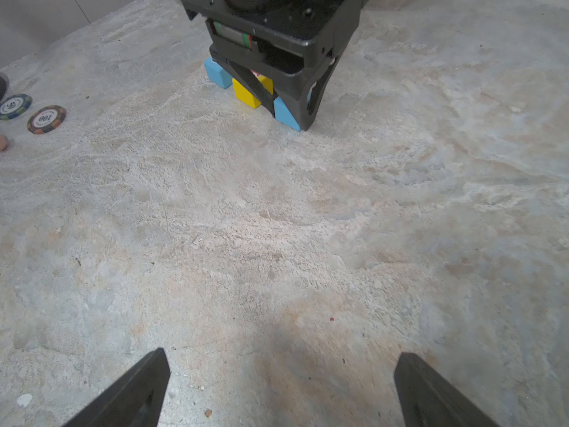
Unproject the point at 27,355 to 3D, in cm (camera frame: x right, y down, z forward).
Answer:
(-17.7, 9.1, 15.5)

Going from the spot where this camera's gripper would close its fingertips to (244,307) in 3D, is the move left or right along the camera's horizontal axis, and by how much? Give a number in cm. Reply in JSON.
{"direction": "left", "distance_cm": 2.6}

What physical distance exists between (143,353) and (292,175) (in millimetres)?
162

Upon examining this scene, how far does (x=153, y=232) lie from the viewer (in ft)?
0.64

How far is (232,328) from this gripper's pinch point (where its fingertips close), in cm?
7.0

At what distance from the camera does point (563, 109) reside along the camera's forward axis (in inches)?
8.39

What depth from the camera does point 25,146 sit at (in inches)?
10.42

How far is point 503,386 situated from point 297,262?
5.05 inches

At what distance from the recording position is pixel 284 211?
19.1cm

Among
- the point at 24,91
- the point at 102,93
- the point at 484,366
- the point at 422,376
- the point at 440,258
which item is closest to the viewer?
the point at 422,376

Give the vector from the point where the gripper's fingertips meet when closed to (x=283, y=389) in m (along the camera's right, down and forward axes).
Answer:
(0.001, 0.040, 0.041)

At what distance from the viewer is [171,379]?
0.14m

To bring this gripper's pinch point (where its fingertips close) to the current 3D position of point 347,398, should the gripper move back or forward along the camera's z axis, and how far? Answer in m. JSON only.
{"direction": "forward", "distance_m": 0.037}

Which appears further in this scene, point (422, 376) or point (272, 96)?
point (272, 96)

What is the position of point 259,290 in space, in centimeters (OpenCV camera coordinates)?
(-1.8, 5.0, 16.3)

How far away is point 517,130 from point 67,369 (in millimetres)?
376

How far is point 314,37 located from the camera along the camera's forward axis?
12.2 cm

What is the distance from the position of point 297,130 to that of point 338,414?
0.20 metres

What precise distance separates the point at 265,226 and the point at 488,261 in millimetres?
152

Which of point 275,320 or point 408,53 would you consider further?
point 408,53

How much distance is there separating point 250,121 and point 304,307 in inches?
6.97

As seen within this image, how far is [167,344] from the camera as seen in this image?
151 mm

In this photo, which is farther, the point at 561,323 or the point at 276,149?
the point at 276,149

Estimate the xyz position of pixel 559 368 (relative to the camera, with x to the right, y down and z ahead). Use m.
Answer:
(0.148, 0.078, 0.128)

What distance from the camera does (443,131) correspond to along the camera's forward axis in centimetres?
21.4

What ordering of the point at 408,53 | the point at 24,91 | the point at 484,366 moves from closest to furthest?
the point at 484,366, the point at 408,53, the point at 24,91

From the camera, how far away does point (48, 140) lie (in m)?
0.27
